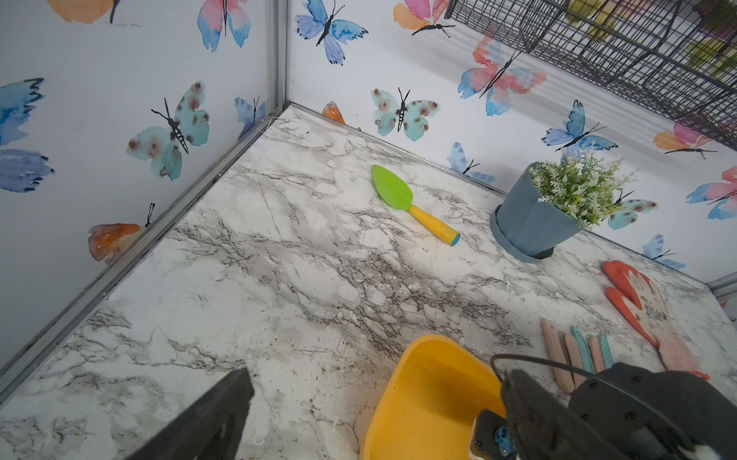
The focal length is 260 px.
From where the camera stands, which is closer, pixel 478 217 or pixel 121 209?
pixel 121 209

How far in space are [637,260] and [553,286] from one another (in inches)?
12.58

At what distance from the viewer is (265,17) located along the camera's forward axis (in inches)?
18.58

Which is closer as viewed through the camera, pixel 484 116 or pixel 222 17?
pixel 222 17

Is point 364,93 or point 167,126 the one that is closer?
point 167,126

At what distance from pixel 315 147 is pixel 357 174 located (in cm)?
9.9

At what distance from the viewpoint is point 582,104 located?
486 mm

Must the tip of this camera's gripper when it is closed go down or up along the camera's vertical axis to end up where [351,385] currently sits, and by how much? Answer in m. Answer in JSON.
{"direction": "down", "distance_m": 0.113}

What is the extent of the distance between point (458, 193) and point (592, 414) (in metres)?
0.44

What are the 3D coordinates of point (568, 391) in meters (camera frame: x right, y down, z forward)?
(0.274, 0.206, 0.360)

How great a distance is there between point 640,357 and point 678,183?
1.163 feet

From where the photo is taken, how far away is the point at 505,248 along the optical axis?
0.49m

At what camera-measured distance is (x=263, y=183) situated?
0.43 meters

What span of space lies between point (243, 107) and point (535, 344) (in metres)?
0.65

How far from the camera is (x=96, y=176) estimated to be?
294 millimetres

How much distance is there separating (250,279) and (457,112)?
1.629 ft

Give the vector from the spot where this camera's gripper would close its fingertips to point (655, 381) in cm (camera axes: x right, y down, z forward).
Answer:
(16.9, 3.1, 5.8)

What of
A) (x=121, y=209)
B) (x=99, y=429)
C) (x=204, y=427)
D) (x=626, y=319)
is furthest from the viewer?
(x=626, y=319)

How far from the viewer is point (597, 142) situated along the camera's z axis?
522 millimetres

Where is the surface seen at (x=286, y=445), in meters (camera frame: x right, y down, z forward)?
(-0.084, 0.194, 0.253)

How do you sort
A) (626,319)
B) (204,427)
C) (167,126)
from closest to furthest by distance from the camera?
1. (204,427)
2. (167,126)
3. (626,319)

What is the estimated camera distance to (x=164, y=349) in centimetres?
26.9

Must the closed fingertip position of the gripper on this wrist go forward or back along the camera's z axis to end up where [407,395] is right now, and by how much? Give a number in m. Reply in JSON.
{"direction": "forward", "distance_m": 0.196}

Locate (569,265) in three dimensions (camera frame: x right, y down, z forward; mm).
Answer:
(402, 59, 526)

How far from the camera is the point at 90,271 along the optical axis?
321 mm

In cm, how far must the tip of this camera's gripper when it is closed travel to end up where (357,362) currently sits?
23.9

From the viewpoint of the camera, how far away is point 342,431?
271 millimetres
